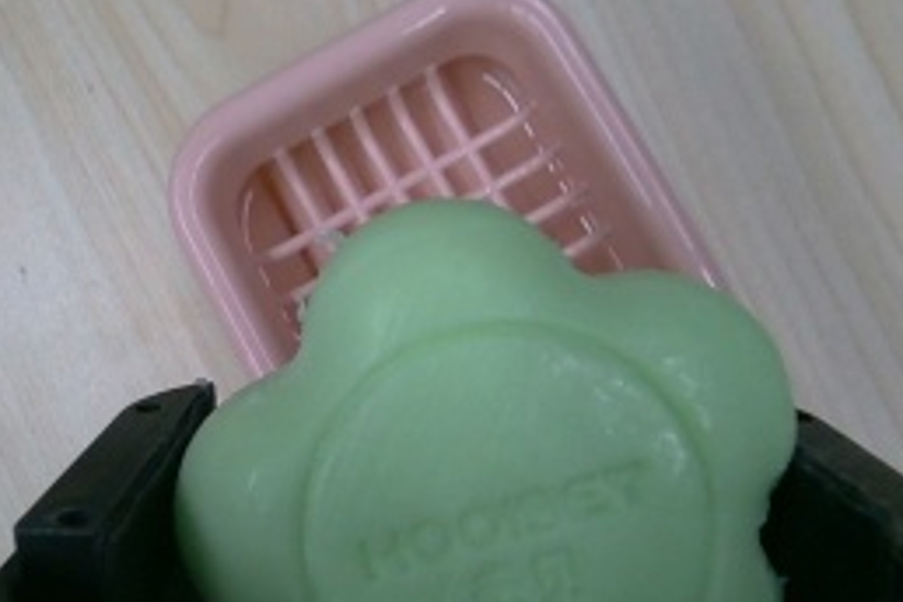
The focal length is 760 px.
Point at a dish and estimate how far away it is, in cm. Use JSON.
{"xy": [432, 152], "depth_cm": 15.7}
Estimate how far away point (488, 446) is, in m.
0.07
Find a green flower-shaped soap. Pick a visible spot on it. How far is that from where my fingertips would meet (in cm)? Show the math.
Where the fingertips would meet: pixel (444, 421), depth: about 11.2 cm
Green flower-shaped soap: pixel (491, 498), depth: about 6.7 cm
Forward = object depth - fingertip depth = 6.7 - 11.2 = -4.5 cm
Right of the fingertips: about 0.1 cm
Down from the fingertips: about 0.4 cm
Distance = sqrt(forward^2 + right^2 + down^2) = sqrt((-4.5)^2 + 0.1^2 + 0.4^2) = 4.5 cm
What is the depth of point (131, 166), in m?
0.18
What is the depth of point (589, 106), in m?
0.14
